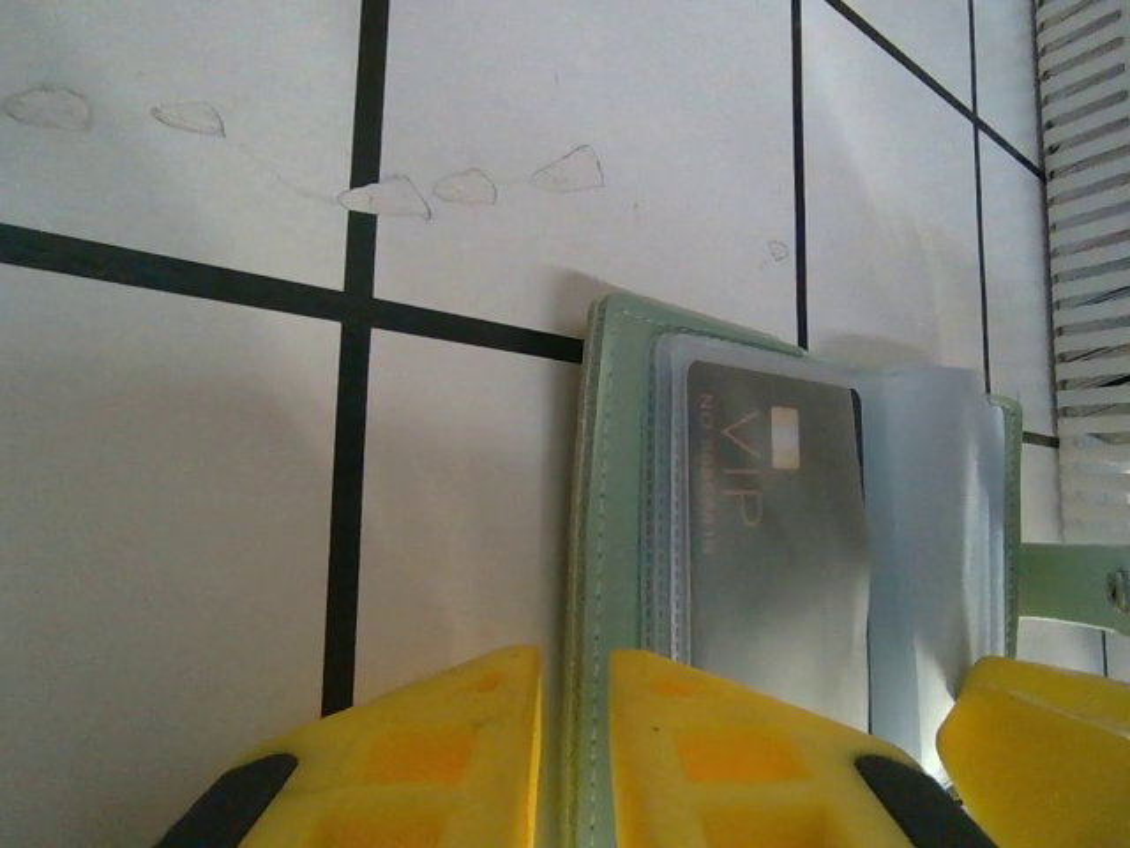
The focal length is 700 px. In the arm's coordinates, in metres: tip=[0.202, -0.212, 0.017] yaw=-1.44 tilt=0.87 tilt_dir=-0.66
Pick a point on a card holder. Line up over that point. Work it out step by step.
Card holder: at (592, 532)
Where the gripper would land: (559, 678)
Offset right in the image: about 0.005 m
Offset up in the image: about 0.020 m
Image right, in the arm's axes = (cos(yaw), sin(yaw)) = (cos(-1.44), sin(-1.44)) = (0.130, -0.991)
Image up, in the arm's axes = (-sin(yaw), cos(yaw)) = (0.991, 0.130)
Move = offset right * image right + offset up * image up = 0.005 * (0.130, -0.991) + 0.020 * (0.991, 0.130) = (0.020, -0.002) m
New position = tip + move = (0.202, -0.212) + (0.020, -0.002) = (0.222, -0.214) m
Distance to move = sqrt(0.020^2 + (-0.002)^2) = 0.02010 m
Already lined up (within 0.02 m)? 0.02010 >= 0.02, so no
